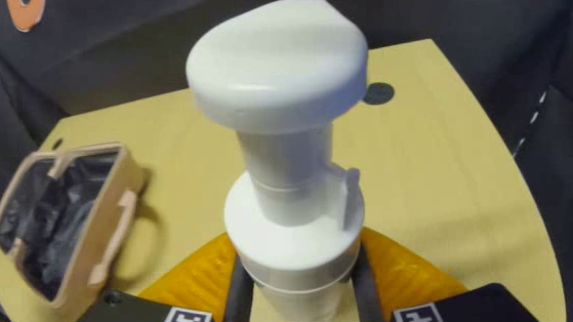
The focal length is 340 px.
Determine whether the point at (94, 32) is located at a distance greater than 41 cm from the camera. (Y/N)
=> Y
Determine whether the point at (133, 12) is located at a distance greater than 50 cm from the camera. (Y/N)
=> Y
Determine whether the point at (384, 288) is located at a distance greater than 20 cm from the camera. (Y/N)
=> N
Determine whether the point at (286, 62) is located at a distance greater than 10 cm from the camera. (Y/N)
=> N
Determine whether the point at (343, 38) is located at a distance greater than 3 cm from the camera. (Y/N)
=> Y
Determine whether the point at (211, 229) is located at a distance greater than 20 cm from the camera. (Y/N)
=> Y
